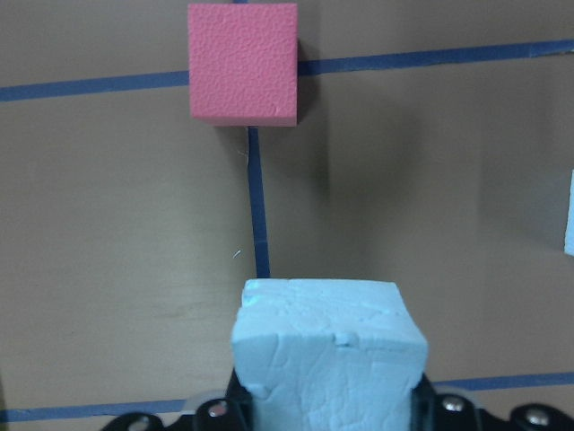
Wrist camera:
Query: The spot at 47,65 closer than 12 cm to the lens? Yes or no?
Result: No.
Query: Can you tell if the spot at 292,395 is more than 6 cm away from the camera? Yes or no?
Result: Yes.
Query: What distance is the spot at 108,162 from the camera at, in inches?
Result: About 11.5 in.
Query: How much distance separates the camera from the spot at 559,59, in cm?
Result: About 28.1 cm.
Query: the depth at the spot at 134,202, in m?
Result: About 0.296 m.
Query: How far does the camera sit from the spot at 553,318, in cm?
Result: About 30.3 cm.
